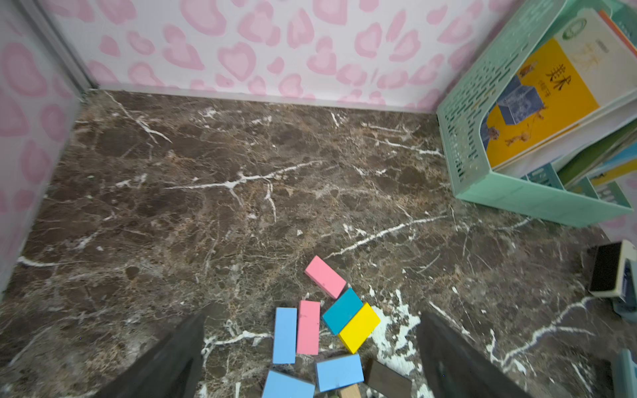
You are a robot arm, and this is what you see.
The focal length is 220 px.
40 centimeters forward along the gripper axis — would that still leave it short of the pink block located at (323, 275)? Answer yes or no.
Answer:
No
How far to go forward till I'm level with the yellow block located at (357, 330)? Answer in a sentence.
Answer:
For the fingertips to be even with the yellow block located at (357, 330), the arm must advance 14.0 centimeters.
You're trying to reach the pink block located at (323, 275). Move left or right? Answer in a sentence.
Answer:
With the gripper as reference, the pink block located at (323, 275) sits to the right.
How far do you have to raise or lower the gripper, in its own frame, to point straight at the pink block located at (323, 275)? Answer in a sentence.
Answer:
For the arm to point straight at the pink block located at (323, 275), its up/down shift in the gripper's own frame is 16.5 centimeters down.
